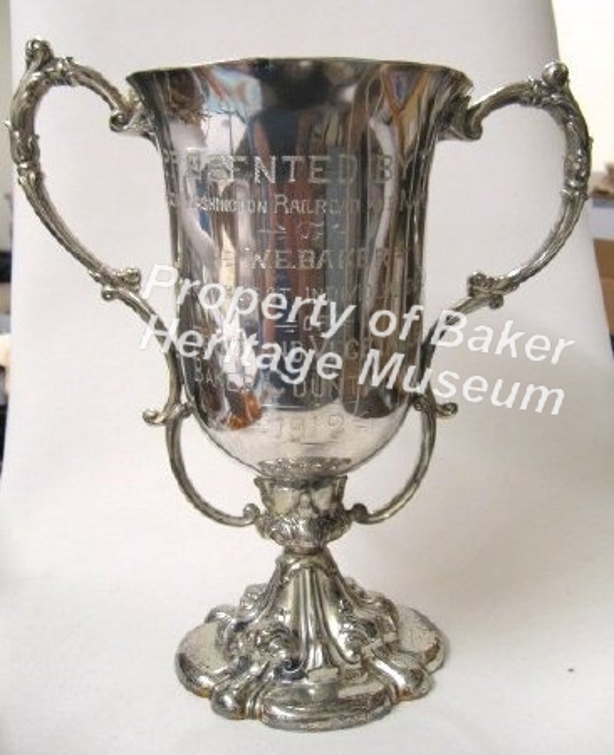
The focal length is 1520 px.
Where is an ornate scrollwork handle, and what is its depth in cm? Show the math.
Pixel: (98, 270)
Edge pixels: (31, 42), (215, 519)
Apparent size = √((215 - 31)² + (519 - 42)²) = 511 px
True size ≈ 20.7 cm
Distance from the camera = focal length · true size / apparent size = 1520 · 20.7 / 511 = 61.6 cm
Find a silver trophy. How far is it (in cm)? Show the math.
Pixel: (301, 333)
Edge pixels: (291, 61), (316, 725)
Apparent size = √((316 - 291)² + (725 - 61)²) = 664 px
True size ≈ 26.7 cm
Distance from the camera = focal length · true size / apparent size = 1520 · 26.7 / 664 = 61.1 cm
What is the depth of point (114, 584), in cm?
75.6
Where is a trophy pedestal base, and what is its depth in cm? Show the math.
Pixel: (311, 650)
Edge pixels: (176, 656), (442, 646)
Apparent size = √((442 - 176)² + (656 - 646)²) = 266 px
True size ≈ 11.5 cm
Distance from the camera = focal length · true size / apparent size = 1520 · 11.5 / 266 = 65.7 cm
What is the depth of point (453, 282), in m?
0.846
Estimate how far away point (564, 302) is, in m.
0.862
